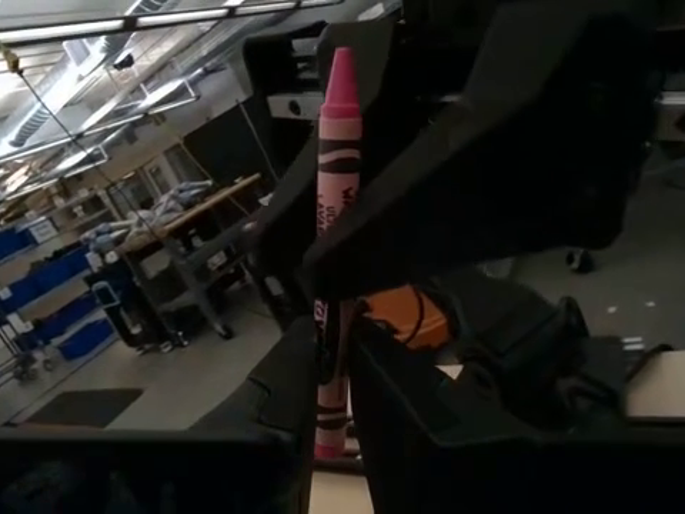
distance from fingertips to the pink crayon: 0.052 m
